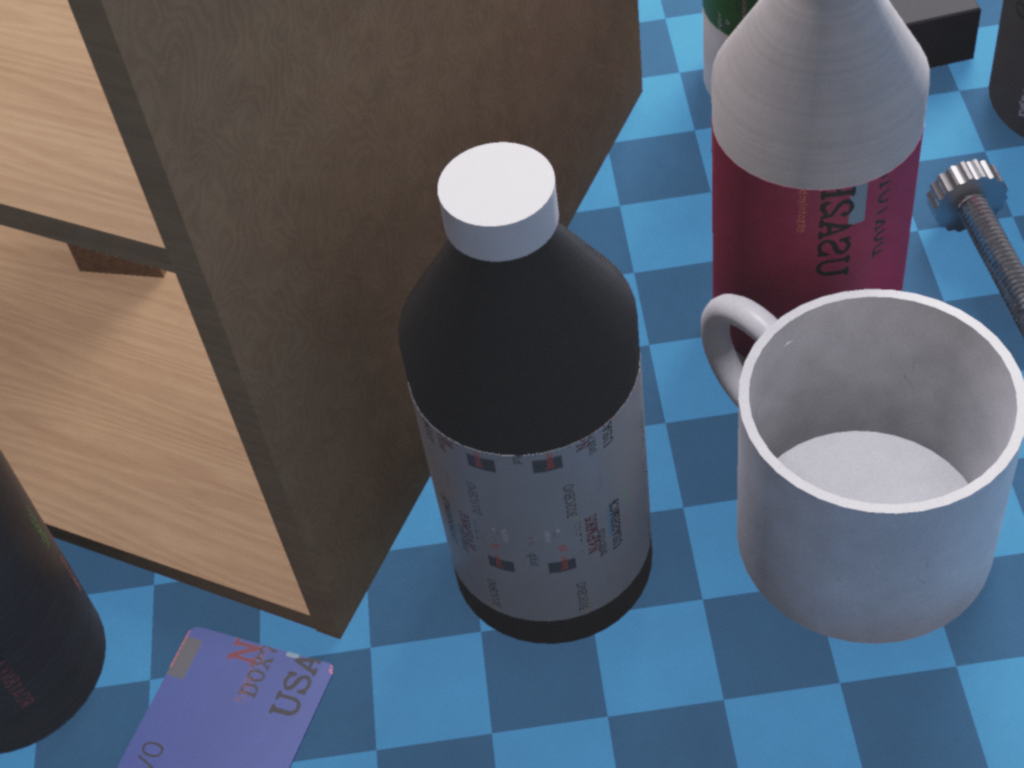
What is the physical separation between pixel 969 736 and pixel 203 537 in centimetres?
26.1

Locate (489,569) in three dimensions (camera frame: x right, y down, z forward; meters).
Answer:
(-0.007, 0.058, 0.499)

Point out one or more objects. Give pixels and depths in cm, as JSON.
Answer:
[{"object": "bottle", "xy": [530, 405], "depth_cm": 42.9}]

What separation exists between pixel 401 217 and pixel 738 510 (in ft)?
0.48

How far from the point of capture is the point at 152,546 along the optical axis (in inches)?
21.88

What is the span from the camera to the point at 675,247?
630 millimetres

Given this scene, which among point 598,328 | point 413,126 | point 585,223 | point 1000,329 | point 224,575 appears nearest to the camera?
point 598,328

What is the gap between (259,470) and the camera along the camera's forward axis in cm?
46.4

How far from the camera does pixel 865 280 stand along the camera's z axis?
0.53 meters

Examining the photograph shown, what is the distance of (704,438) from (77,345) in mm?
243

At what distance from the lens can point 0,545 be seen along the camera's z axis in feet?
1.51

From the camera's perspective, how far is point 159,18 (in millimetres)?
349

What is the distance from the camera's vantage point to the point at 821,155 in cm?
48.2

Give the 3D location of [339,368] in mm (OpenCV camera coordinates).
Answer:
(-52, -5, 480)

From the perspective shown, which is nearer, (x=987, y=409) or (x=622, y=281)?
(x=622, y=281)

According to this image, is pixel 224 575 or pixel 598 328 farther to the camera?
pixel 224 575

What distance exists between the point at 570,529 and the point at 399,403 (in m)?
0.09

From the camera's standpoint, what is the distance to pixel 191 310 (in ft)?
1.34
